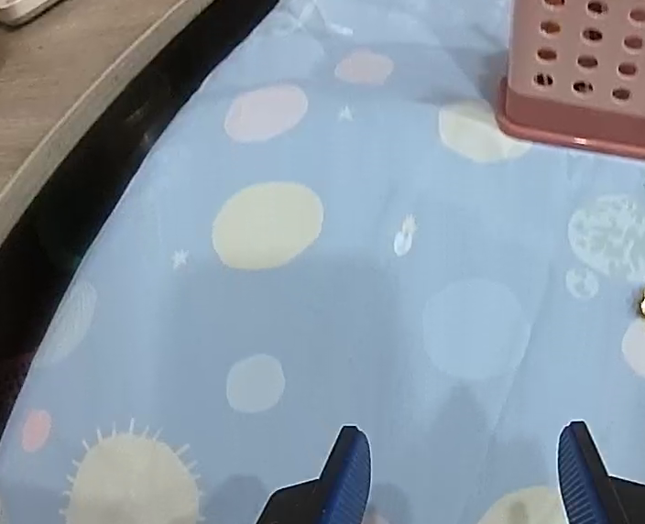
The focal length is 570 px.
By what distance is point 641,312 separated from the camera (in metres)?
0.195

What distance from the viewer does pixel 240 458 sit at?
19.4cm

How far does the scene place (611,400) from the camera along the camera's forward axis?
177 millimetres

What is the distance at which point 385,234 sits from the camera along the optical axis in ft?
0.794

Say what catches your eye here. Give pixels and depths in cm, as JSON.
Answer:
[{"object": "wooden counter", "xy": [3, 100], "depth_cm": 33.6}]

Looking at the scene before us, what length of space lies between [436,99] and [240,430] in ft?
0.649

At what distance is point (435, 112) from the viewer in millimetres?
286

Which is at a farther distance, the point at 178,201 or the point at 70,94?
the point at 70,94

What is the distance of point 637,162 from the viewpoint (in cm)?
24.5

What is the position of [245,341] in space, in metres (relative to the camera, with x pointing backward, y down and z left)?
(-0.224, 0.031, 0.031)

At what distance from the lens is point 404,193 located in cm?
25.4

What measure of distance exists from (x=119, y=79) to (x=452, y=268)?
0.238 m

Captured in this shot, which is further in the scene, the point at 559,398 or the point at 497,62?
the point at 497,62

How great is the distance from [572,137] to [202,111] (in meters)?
0.213

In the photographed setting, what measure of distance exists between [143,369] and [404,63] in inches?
8.79

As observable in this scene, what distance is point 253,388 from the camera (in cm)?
21.0

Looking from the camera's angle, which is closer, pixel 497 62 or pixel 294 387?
pixel 294 387

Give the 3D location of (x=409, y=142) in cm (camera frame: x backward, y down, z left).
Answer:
(-27.5, -6.0, -4.2)
